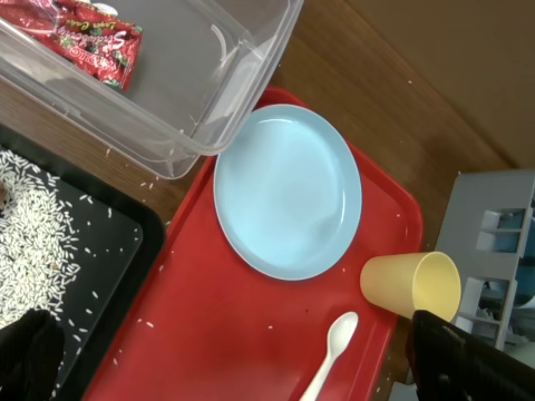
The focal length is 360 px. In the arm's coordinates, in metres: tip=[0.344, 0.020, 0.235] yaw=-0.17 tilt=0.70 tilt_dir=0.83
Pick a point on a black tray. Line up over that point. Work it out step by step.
Black tray: at (114, 272)
Where the gripper would land: (115, 269)
Offset right in the image ≈ -0.001 m
Offset up in the image ≈ -0.003 m
Image right, in the arm's axes = (cos(yaw), sin(yaw)) = (cos(-0.17), sin(-0.17)) = (0.986, -0.169)
Image up, in the arm's axes = (-sin(yaw), cos(yaw)) = (0.169, 0.986)
Move = offset right * image right + offset up * image up = -0.001 * (0.986, -0.169) + (-0.003) * (0.169, 0.986) = (-0.001, -0.003) m
New position = tip + move = (0.344, 0.020) + (-0.001, -0.003) = (0.343, 0.017) m
Distance to move = sqrt((-0.001)^2 + (-0.003)^2) = 0.003 m
Lined up to begin with (within 0.02 m)? 0.003 < 0.02, so yes
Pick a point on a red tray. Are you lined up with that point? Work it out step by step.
Red tray: at (220, 340)
Where the gripper would land: (115, 269)
Offset right in the image ≈ 0.100 m
Offset up in the image ≈ -0.070 m
Image right, in the arm's axes = (cos(yaw), sin(yaw)) = (cos(-0.17), sin(-0.17)) = (0.986, -0.169)
Image up, in the arm's axes = (-sin(yaw), cos(yaw)) = (0.169, 0.986)
Move = offset right * image right + offset up * image up = 0.100 * (0.986, -0.169) + (-0.070) * (0.169, 0.986) = (0.087, -0.086) m
New position = tip + move = (0.344, 0.020) + (0.087, -0.086) = (0.431, -0.066) m
Distance to move = sqrt(0.087^2 + (-0.086)^2) = 0.122 m
Lined up (within 0.02 m)? 0.122 >= 0.02, so no
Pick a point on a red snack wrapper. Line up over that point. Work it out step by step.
Red snack wrapper: at (94, 39)
Where the gripper would land: (115, 269)
Offset right in the image ≈ -0.031 m
Offset up in the image ≈ 0.188 m
Image right, in the arm's axes = (cos(yaw), sin(yaw)) = (cos(-0.17), sin(-0.17)) = (0.986, -0.169)
Image up, in the arm's axes = (-sin(yaw), cos(yaw)) = (0.169, 0.986)
Move = offset right * image right + offset up * image up = -0.031 * (0.986, -0.169) + 0.188 * (0.169, 0.986) = (0.001, 0.191) m
New position = tip + move = (0.344, 0.020) + (0.001, 0.191) = (0.345, 0.211) m
Distance to move = sqrt(0.001^2 + 0.191^2) = 0.191 m
Lined up to begin with (within 0.02 m)? 0.191 >= 0.02, so no
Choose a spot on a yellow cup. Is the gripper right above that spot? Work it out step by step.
Yellow cup: at (410, 280)
Where the gripper would land: (115, 269)
Offset right in the image ≈ 0.272 m
Offset up in the image ≈ -0.011 m
Image right, in the arm's axes = (cos(yaw), sin(yaw)) = (cos(-0.17), sin(-0.17)) = (0.986, -0.169)
Image up, in the arm's axes = (-sin(yaw), cos(yaw)) = (0.169, 0.986)
Move = offset right * image right + offset up * image up = 0.272 * (0.986, -0.169) + (-0.011) * (0.169, 0.986) = (0.266, -0.057) m
New position = tip + move = (0.344, 0.020) + (0.266, -0.057) = (0.610, -0.037) m
Distance to move = sqrt(0.266^2 + (-0.057)^2) = 0.272 m
Lined up (within 0.02 m)? 0.272 >= 0.02, so no
